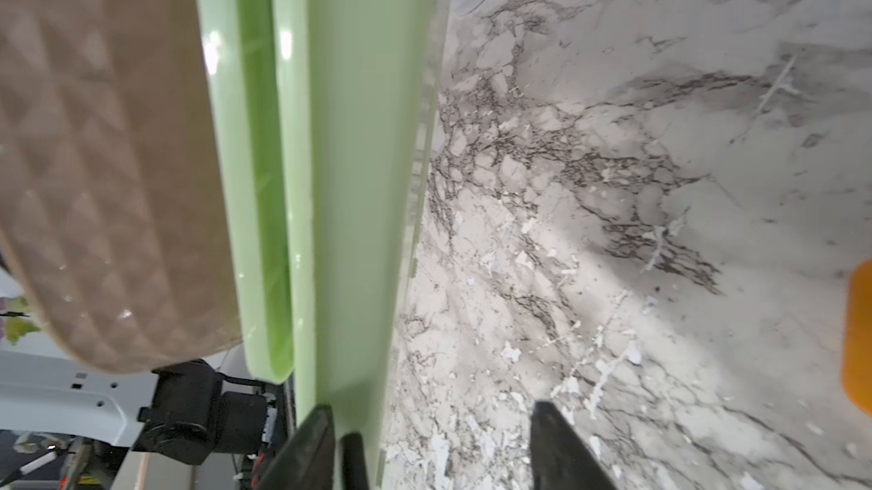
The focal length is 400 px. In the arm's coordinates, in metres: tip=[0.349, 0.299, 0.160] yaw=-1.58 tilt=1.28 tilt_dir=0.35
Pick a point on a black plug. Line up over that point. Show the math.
Black plug: pixel (354, 472)
Spot straight below the gripper: (691, 475)
Offset right in the picture ≈ -0.012 m
Offset up in the picture ≈ -0.007 m
Picture right, in the arm's axes = (cos(yaw), sin(yaw)) = (cos(-1.58), sin(-1.58)) = (-0.009, -1.000)
Picture up, in the arm's axes = (-sin(yaw), cos(yaw)) = (1.000, -0.009)
Move = offset right · picture right + offset up · picture up = -0.012 · (-0.009, -1.000) + (-0.007) · (1.000, -0.009) = (-0.007, 0.012) m
Goal = tip + move = (0.349, 0.299) + (-0.007, 0.012) = (0.342, 0.311) m
Distance to move = √((-0.007)² + 0.012²) = 0.014 m
Lined up before moving (within 0.02 m)? 0.014 < 0.02, so yes
